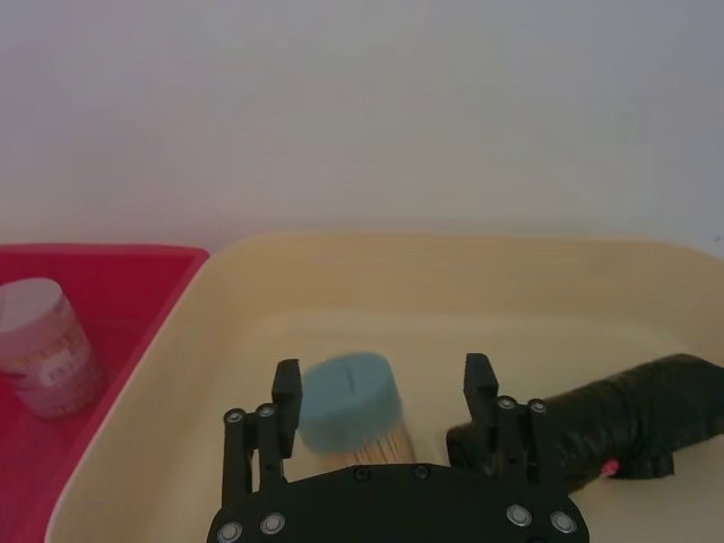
If you stretched a string from the cream tub located at (147,396) straight to the point at (363,165), how long would it be? Reply in plain English.
Answer: The distance is about 22.6 cm.
Tell me which of the point at (384,195) and the cream tub located at (147,396) is more distant from the lens. Reply in plain English.
Answer: It would be the point at (384,195).
Quick sanity check: the point at (598,344) more than 20 cm out from the camera? True or false?
Answer: true
Estimate the camera's range to the point at (66,65). Reply in plain English.
Answer: About 32.6 cm.
Judging from the image, how far is the point at (598,344) from the point at (384,195)? Reply in plain English.
Answer: It comes to 20.6 cm.
Are the camera and the point at (441,51) separated by more than 50 cm? True or false?
Answer: false
